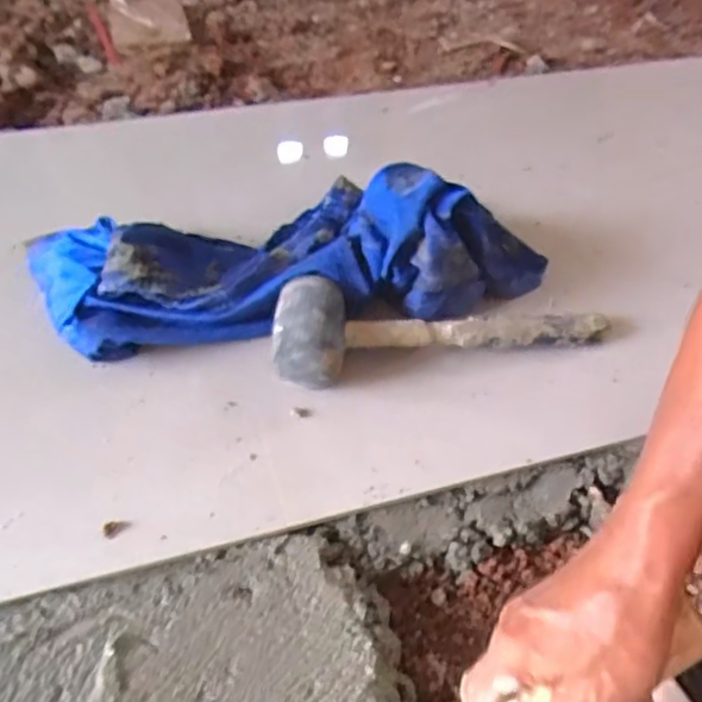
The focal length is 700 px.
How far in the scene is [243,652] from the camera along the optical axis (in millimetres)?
450

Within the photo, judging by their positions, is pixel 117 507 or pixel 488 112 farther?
pixel 488 112

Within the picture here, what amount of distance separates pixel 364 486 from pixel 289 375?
108 mm

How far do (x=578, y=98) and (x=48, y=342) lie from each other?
747 mm

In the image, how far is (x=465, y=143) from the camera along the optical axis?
83.5 cm

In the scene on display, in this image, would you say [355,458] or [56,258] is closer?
[355,458]

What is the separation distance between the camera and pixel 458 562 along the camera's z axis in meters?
0.52

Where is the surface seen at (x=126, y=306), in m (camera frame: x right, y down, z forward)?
(-0.193, -0.038, 0.600)

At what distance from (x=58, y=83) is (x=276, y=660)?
902 millimetres

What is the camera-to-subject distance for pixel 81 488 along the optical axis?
1.701 ft

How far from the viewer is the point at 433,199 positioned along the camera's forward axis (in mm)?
591

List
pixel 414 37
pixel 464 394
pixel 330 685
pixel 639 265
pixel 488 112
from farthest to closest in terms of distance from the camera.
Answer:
1. pixel 414 37
2. pixel 488 112
3. pixel 639 265
4. pixel 464 394
5. pixel 330 685

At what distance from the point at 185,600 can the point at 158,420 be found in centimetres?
15.0

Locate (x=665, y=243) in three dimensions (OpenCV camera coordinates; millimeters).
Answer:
(341, -117, 756)

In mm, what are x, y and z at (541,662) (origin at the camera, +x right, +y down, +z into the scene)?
(89, 145, 326)

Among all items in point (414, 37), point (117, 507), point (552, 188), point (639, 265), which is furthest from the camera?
point (414, 37)

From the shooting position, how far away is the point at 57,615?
1.505 ft

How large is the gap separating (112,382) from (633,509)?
16.79 inches

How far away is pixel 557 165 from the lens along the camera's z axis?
83.7 cm

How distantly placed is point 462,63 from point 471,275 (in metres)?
0.64

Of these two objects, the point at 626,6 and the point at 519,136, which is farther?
the point at 626,6

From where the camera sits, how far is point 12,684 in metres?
0.43

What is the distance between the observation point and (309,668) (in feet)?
1.46
